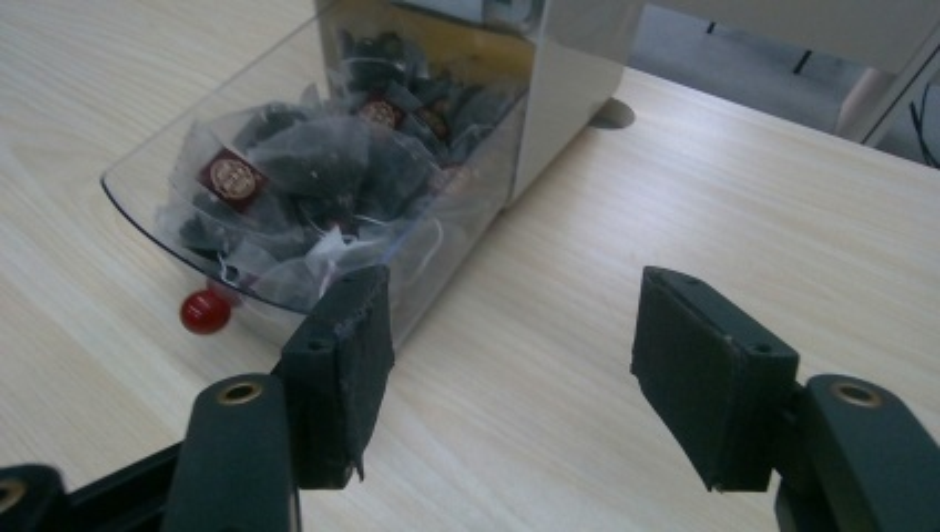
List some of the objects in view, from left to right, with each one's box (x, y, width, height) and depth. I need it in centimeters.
white dispenser box: [102, 0, 541, 344]; 21.4 cm
tea bag: [155, 200, 73, 62]; 18.3 cm
red ball: [180, 290, 51, 45]; 17.7 cm
tea bag: [231, 89, 90, 64]; 22.0 cm
tea bag: [248, 115, 122, 111]; 19.5 cm
tea bag: [337, 31, 71, 62]; 23.0 cm
tea bag: [357, 131, 82, 91]; 21.6 cm
tea bag: [450, 82, 71, 55]; 22.9 cm

